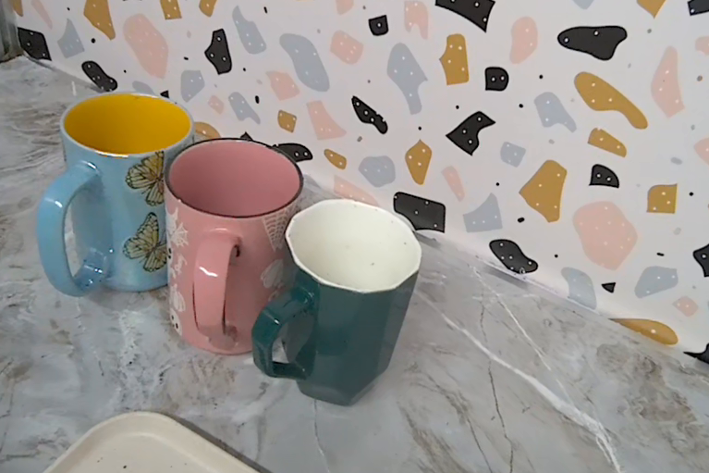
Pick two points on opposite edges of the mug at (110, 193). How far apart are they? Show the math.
Real span ≈ 13.3 cm
Edge pixels: (95, 286), (128, 93)
Apparent span = √((128 − 95)² + (286 − 93)²) = 196 px
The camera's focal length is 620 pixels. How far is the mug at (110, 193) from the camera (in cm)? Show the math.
Depth = focal length × real span / apparent span = 620 × 13.3 / 196 = 42.1 cm
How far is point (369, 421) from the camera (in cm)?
42.4
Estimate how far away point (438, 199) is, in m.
0.612
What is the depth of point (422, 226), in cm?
63.1
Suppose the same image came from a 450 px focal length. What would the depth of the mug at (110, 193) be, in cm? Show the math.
Depth = focal length × real span / apparent span = 450 × 13.3 / 196 = 30.5 cm
